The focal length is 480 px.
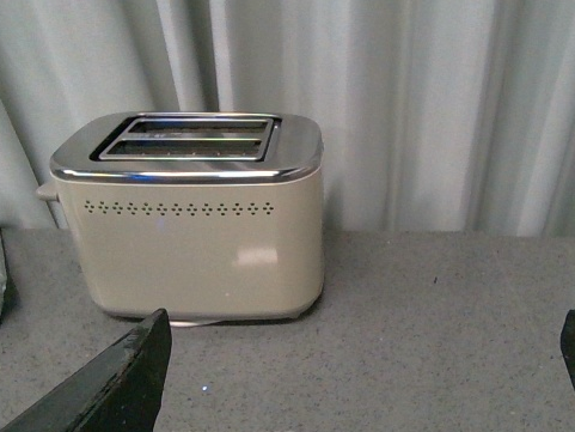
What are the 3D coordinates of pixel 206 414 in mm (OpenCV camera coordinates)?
(-70, 171, 415)

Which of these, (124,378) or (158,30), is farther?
(158,30)

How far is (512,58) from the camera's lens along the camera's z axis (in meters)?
0.566

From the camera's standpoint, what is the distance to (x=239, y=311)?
1.604ft

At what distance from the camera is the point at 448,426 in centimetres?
39.0

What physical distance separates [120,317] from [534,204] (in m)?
0.540

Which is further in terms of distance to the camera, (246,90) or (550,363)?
(246,90)

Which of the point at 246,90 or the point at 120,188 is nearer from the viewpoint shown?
the point at 120,188

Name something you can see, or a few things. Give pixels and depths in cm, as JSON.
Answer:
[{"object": "toaster", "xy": [197, 216], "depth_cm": 42.9}]

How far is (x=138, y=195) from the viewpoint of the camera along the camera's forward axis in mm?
423

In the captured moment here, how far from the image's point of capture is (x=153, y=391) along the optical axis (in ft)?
0.300

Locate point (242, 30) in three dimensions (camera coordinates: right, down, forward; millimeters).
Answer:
(-53, -218, 563)

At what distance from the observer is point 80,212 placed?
0.441 meters

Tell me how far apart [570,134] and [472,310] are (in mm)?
264

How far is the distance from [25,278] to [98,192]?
250mm

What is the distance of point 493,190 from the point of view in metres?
0.659

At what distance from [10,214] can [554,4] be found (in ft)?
2.447

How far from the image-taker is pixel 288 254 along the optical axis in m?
0.453
